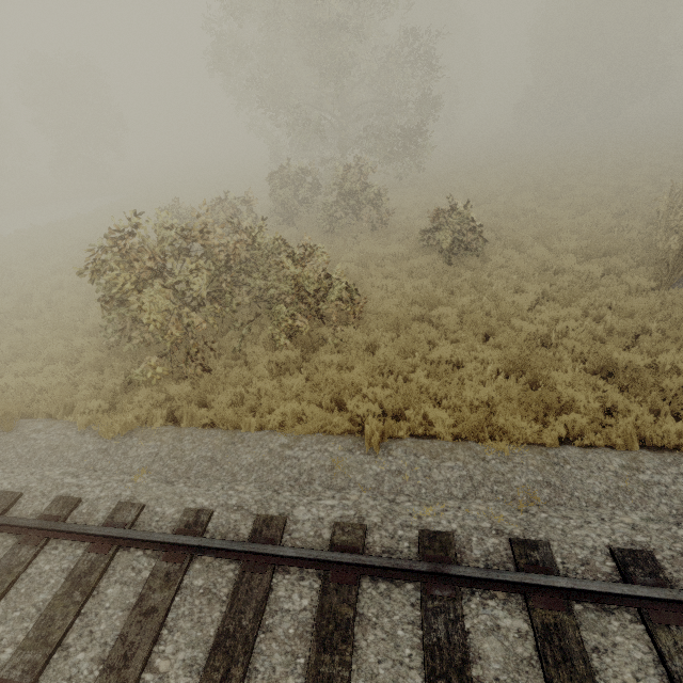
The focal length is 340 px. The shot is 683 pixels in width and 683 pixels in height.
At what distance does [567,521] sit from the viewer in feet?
13.5

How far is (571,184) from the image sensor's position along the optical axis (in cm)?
1839

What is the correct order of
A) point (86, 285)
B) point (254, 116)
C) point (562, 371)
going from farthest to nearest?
point (254, 116) → point (86, 285) → point (562, 371)

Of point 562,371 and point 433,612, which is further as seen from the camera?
point 562,371

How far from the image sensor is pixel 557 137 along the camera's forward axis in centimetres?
3431

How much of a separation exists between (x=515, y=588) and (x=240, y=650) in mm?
2835

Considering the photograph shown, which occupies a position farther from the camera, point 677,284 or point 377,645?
point 677,284

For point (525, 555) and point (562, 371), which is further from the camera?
point (562, 371)

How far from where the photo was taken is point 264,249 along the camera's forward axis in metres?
8.70

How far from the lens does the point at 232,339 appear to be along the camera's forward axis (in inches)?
348

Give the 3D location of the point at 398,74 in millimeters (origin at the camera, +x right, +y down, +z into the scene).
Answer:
(3247, -15204, 19422)

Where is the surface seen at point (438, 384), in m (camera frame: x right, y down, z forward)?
(1.92, 0.86, 6.79)

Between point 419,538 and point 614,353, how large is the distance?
5425 millimetres

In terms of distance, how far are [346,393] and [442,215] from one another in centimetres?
713

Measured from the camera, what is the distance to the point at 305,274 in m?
7.57

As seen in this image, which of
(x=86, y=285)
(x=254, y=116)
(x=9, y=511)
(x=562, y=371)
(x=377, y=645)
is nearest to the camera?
(x=377, y=645)

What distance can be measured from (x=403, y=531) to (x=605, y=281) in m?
9.45

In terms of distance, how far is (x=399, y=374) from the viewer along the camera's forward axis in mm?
7555

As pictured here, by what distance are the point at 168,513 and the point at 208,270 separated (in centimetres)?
504

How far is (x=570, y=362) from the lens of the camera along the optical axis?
22.7 ft
